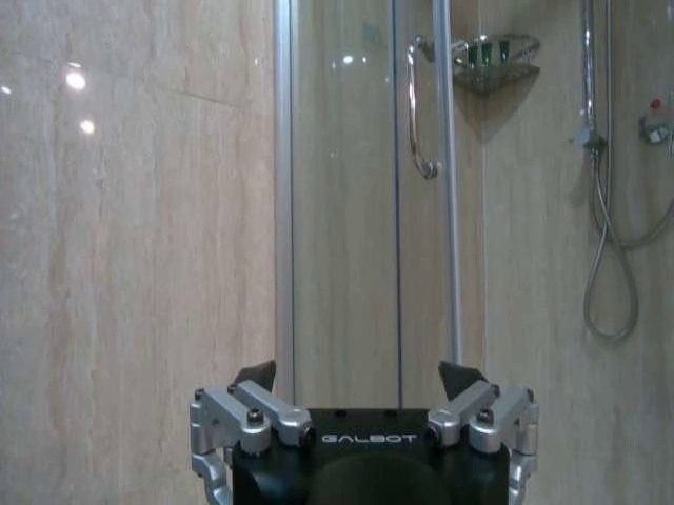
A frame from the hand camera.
* **point <400, 43> depth value:** 52.0 centimetres.
* **distant one of point <522, 222>, point <91, 349>:** Point <522, 222>.
* **point <158, 40> distance from lens:** 69.1 centimetres.
* **point <4, 139> camera distance:** 56.3 centimetres.
